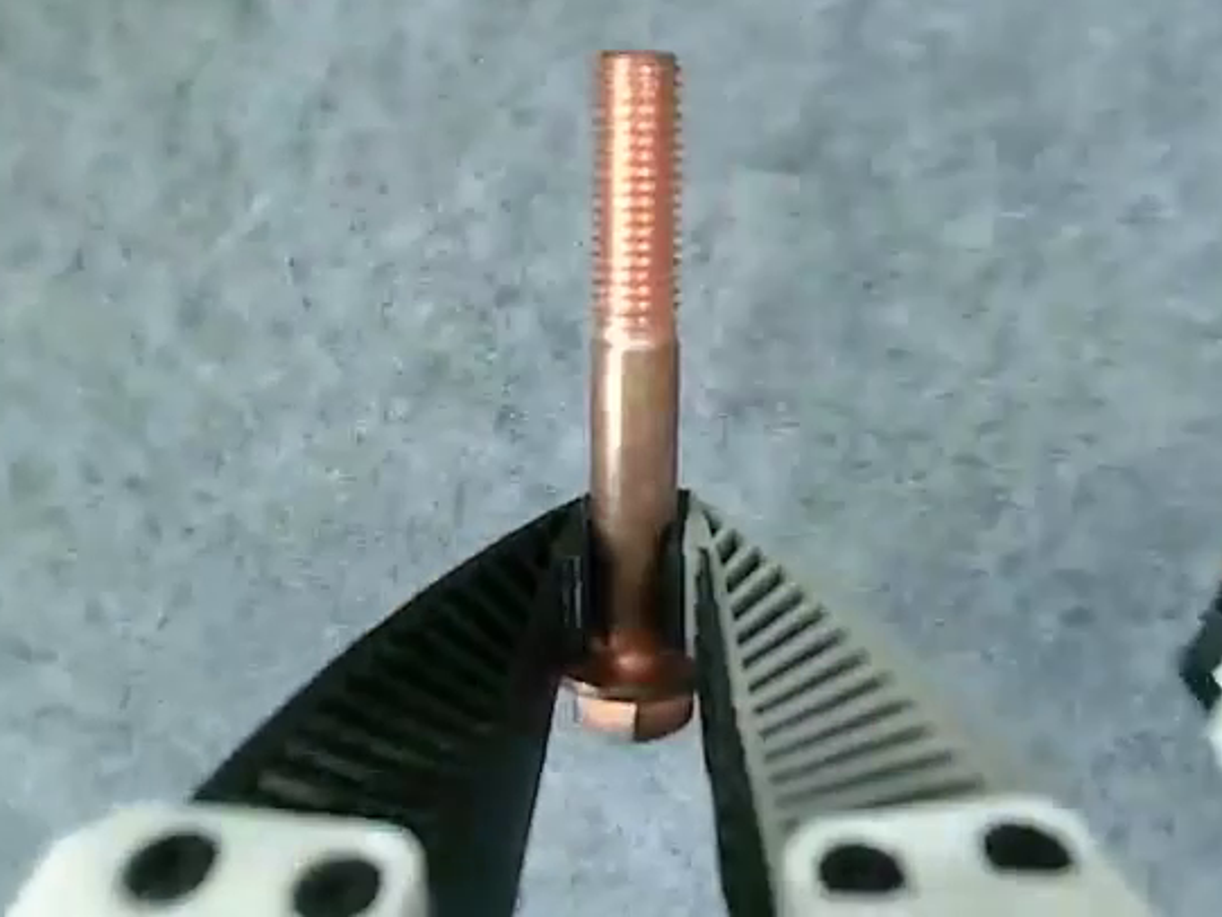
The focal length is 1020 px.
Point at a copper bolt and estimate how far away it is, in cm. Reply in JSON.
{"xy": [633, 685], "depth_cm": 11.6}
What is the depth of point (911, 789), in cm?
8.1
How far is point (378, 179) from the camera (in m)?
0.15
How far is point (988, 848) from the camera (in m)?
0.07
